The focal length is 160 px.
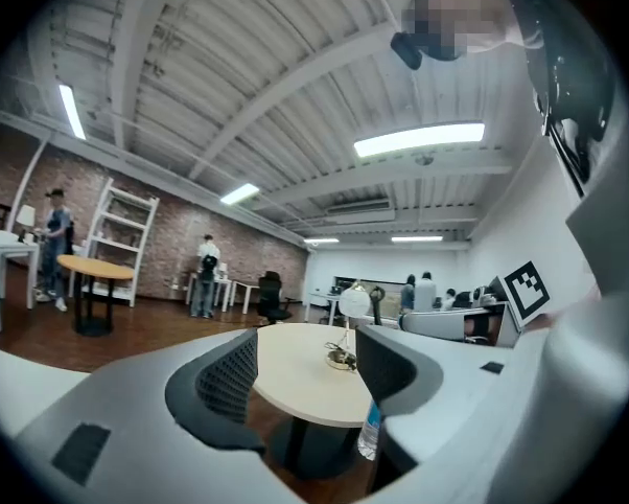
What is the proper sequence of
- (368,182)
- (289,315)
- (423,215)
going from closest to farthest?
(368,182), (289,315), (423,215)

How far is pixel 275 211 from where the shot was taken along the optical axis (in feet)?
15.063

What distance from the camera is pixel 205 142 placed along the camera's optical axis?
2021 mm

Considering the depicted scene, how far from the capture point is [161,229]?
259.9 cm

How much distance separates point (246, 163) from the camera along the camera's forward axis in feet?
8.521

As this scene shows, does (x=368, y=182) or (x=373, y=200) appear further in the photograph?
(x=373, y=200)

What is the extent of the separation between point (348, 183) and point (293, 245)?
4.235 metres

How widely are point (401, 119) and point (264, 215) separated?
4.506 m

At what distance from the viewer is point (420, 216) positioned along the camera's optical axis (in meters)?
3.216

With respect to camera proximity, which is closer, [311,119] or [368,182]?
[311,119]

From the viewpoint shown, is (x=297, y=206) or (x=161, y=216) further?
(x=297, y=206)

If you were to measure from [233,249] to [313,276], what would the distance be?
3.568 m

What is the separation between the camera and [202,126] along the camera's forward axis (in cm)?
166.1

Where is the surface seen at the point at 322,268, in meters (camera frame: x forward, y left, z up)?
(6.588, -0.330, -0.683)

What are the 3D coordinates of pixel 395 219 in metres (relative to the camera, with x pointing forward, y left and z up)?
(3.678, -2.030, 0.817)

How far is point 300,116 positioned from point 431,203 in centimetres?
320.9

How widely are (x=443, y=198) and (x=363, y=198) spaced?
176.3 centimetres

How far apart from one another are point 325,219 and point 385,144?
2843 mm

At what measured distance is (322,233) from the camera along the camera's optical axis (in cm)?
628.7

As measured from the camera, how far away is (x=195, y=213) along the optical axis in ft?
10.657

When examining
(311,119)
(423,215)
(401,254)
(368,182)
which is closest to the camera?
(311,119)

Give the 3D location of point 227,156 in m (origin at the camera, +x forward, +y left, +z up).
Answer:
(2.383, 1.587, 1.761)

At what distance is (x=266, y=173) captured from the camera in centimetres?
288.5
